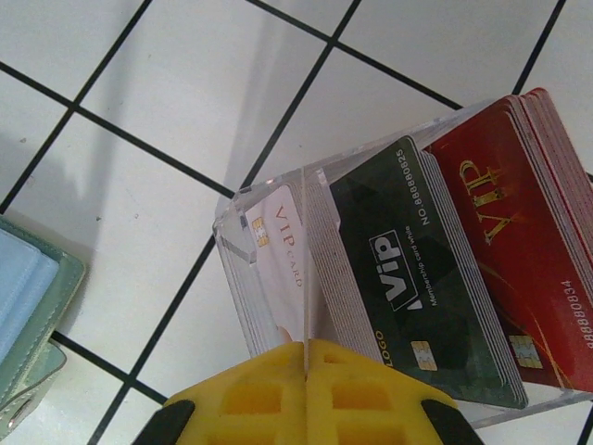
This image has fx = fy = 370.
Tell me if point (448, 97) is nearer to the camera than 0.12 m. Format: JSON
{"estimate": false}
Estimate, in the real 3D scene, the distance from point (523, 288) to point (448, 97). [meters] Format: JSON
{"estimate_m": 0.120}
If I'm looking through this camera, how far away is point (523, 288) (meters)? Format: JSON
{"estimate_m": 0.114}
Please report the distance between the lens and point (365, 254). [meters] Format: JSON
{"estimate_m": 0.130}
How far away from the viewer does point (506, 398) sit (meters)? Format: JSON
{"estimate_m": 0.112}
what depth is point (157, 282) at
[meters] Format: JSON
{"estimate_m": 0.178}
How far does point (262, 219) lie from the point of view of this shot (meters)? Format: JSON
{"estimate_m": 0.148}
